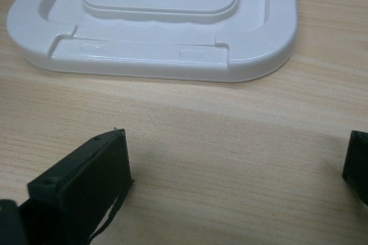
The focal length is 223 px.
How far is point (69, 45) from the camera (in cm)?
11.8
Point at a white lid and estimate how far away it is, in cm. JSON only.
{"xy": [153, 35], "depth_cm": 12.8}
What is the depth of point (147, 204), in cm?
9.2
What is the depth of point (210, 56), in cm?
11.5
